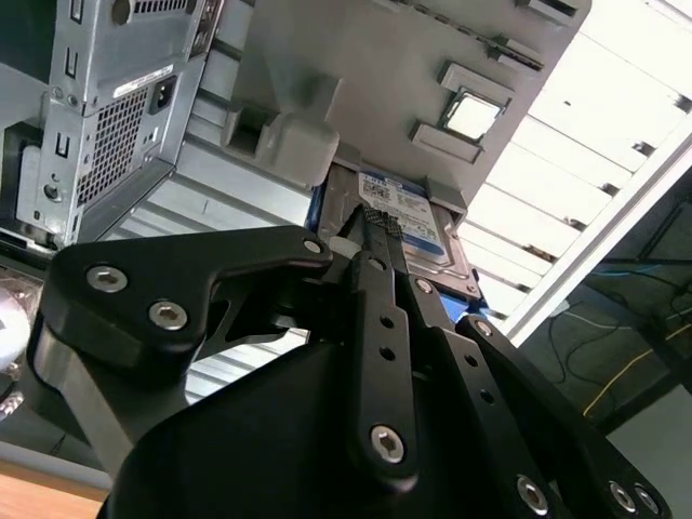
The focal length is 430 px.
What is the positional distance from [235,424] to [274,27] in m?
0.31

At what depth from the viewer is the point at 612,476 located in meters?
0.08

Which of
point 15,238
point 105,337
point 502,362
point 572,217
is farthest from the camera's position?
point 572,217

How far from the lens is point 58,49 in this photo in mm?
169

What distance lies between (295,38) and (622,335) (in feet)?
5.33

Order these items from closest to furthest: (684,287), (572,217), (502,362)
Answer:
(502,362), (572,217), (684,287)

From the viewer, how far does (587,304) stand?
1436 mm

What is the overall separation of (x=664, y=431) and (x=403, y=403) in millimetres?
2007

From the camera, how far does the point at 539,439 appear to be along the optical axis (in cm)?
9.4

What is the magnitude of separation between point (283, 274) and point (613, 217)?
0.38 meters

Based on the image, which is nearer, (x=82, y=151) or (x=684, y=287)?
(x=82, y=151)

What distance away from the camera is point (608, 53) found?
1.032ft

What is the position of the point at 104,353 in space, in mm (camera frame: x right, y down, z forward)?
(-38, 15, 68)

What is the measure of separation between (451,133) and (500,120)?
3.8 centimetres

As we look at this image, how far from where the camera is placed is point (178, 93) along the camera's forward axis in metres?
0.33

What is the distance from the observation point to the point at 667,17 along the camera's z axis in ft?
0.99

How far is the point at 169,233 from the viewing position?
1.356 feet

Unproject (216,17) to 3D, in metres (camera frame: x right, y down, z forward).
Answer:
(-0.090, -0.169, 0.300)

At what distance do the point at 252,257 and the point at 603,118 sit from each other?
1.149 feet

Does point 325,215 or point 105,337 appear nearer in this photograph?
point 105,337

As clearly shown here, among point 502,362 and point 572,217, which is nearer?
point 502,362

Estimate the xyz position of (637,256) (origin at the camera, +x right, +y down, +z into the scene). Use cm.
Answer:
(87.6, -0.2, 126.7)

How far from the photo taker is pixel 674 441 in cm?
153.2
